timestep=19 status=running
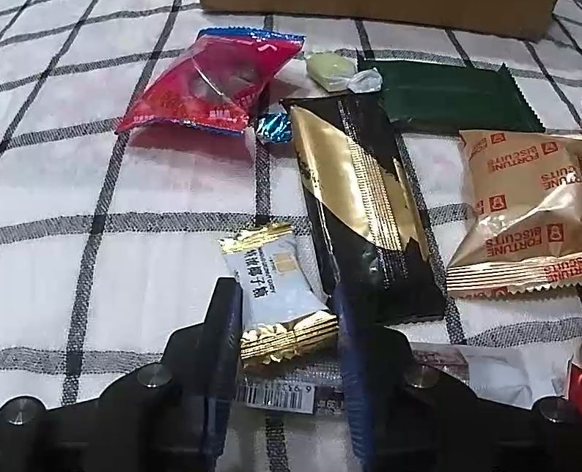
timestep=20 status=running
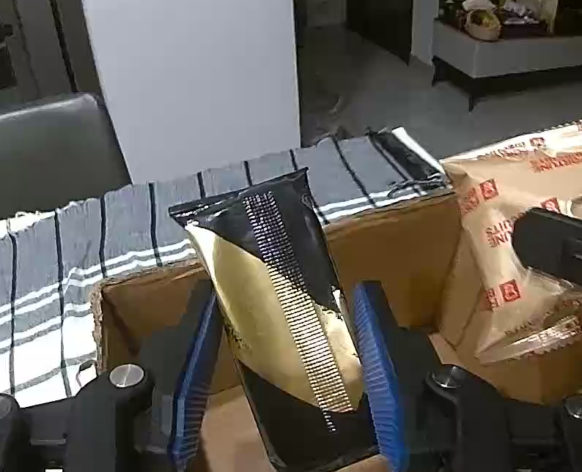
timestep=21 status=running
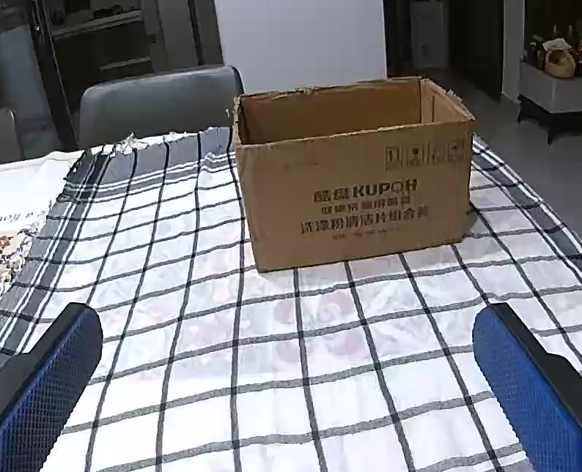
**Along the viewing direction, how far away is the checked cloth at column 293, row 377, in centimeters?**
35.9 cm

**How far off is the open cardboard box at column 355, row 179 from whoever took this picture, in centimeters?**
40.3 cm

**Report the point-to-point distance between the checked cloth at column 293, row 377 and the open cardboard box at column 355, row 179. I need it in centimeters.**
18.2 cm

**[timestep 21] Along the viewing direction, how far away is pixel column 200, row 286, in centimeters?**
46.5 cm

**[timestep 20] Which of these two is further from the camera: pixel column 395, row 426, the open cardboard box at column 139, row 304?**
The open cardboard box at column 139, row 304

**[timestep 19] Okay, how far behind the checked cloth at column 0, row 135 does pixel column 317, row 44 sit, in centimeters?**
5.5 cm

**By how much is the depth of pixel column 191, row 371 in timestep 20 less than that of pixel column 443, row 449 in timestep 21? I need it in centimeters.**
19.8 cm

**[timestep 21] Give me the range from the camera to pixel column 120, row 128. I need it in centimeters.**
85.9 cm

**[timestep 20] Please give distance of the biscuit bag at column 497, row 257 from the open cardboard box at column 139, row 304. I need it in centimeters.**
17.9 cm

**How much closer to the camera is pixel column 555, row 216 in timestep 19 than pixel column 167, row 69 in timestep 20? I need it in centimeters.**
106.4 cm

